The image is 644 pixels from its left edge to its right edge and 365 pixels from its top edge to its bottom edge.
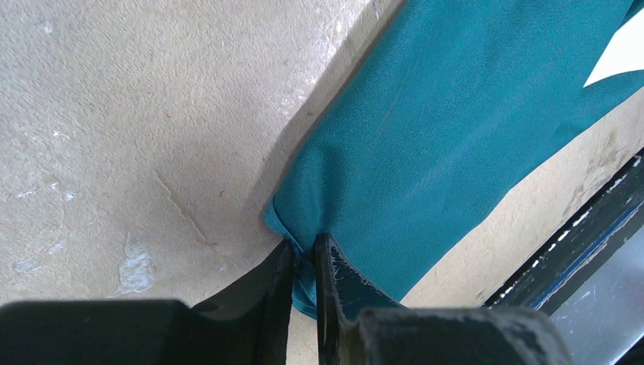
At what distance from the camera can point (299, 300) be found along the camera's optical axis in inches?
6.29

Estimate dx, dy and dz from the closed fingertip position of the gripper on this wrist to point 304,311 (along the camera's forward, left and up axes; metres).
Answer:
(0.021, 0.004, -0.040)

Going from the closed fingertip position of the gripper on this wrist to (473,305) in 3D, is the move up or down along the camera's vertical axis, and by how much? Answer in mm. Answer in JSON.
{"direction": "down", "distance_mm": 76}

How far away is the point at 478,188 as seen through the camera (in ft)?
0.604

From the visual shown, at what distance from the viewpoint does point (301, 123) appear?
0.432ft

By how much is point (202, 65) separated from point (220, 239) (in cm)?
7.0

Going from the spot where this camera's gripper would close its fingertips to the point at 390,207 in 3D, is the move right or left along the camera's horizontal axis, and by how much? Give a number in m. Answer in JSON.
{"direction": "right", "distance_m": 0.039}

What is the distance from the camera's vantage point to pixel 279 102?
12.4cm

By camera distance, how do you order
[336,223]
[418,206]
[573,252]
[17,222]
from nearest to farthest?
[17,222] < [336,223] < [418,206] < [573,252]

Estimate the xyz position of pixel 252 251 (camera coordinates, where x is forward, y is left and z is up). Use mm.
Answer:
(149, 34, -30)

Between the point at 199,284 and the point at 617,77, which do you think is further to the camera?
the point at 617,77

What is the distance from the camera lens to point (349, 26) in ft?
0.403

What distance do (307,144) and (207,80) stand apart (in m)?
0.044

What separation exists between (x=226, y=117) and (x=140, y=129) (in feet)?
0.093

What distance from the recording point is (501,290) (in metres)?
0.285

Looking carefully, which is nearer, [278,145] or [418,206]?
[278,145]

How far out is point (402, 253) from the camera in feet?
0.603

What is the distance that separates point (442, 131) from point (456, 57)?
33 mm

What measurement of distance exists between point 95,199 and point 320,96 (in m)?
0.089

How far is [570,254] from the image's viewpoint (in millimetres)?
304

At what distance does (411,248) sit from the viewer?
0.607ft

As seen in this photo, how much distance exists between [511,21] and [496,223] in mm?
140

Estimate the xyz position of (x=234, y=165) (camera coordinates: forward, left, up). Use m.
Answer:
(0.127, 0.036, 0.008)

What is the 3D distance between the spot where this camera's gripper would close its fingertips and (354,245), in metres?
0.027

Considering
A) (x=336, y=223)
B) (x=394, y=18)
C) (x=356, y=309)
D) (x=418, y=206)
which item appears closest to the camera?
(x=356, y=309)

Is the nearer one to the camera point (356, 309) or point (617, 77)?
point (356, 309)

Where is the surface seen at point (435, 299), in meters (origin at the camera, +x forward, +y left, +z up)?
(0.241, -0.081, -0.084)
